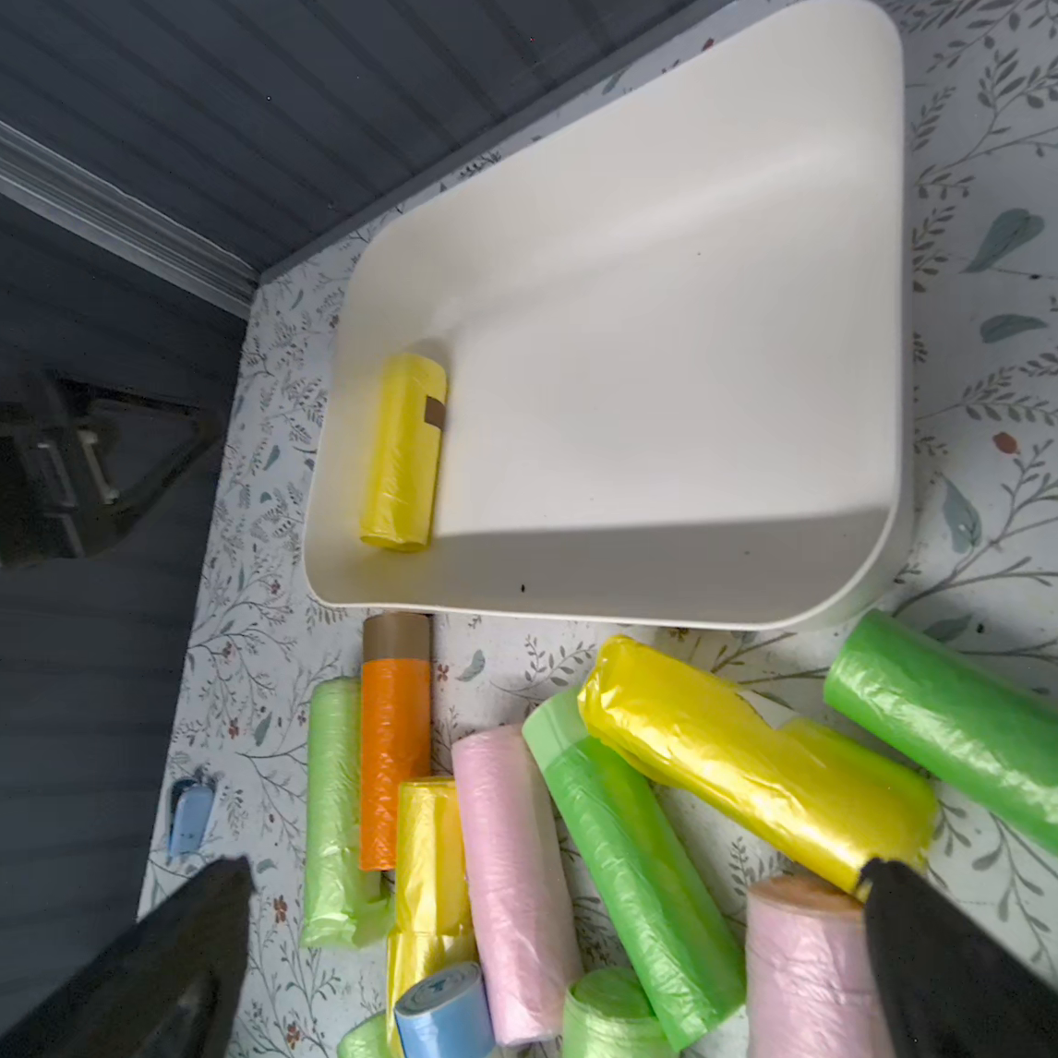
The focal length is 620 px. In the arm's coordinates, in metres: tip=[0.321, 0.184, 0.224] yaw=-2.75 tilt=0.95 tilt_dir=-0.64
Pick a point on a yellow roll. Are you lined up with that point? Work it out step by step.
Yellow roll: pixel (821, 794)
Spot straight below the gripper: (838, 820)
Gap right in the image: about -0.005 m
Gap up in the image: about 0.009 m
Image right, in the arm's axes = (cos(yaw), sin(yaw)) = (cos(-2.75), sin(-2.75)) = (-0.924, -0.382)
Image up, in the arm's axes = (-sin(yaw), cos(yaw)) = (0.382, -0.924)
Move = gap right * image right + gap up * image up = -0.005 * (-0.924, -0.382) + 0.009 * (0.382, -0.924) = (0.008, -0.006) m
New position = tip + move = (0.321, 0.184) + (0.008, -0.006) = (0.329, 0.178) m
Length of the move = sqrt(0.008^2 + (-0.006)^2) = 0.010 m
Lined up (within 0.02 m)? 0.010 < 0.02, so yes
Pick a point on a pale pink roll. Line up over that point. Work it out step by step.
Pale pink roll: pixel (531, 963)
Spot straight below the gripper: (838, 820)
Gap right in the image: about -0.146 m
Gap up in the image: about -0.066 m
Image right, in the arm's axes = (cos(yaw), sin(yaw)) = (cos(-2.75), sin(-2.75)) = (-0.924, -0.382)
Image up, in the arm's axes = (-sin(yaw), cos(yaw)) = (0.382, -0.924)
Move = gap right * image right + gap up * image up = -0.146 * (-0.924, -0.382) + (-0.066) * (0.382, -0.924) = (0.110, 0.117) m
New position = tip + move = (0.321, 0.184) + (0.110, 0.117) = (0.431, 0.301) m
Length of the move = sqrt(0.110^2 + 0.117^2) = 0.161 m
Lined up to begin with (within 0.02 m)? 0.161 >= 0.02, so no
